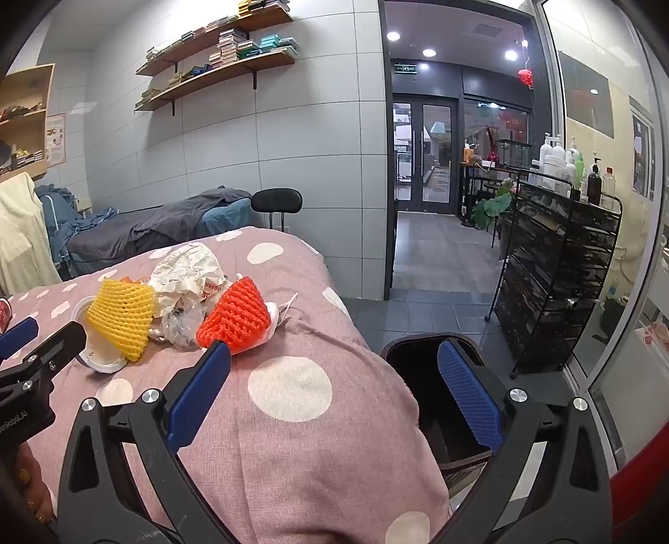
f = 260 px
straight-line distance point column 315, row 322 to point column 553, row 268 (centimetres) = 96.5
depth at the black bin at column 422, row 360 (centimetres) = 53.2
depth order point column 553, row 268 vs point column 152, row 361 - farther = point column 553, row 268
point column 203, row 429 distance to camera (centimetres) = 14.5
point column 414, row 258 depth estimate (centimetres) = 254.8
depth reading for point column 315, row 322 (centimetres) = 29.0
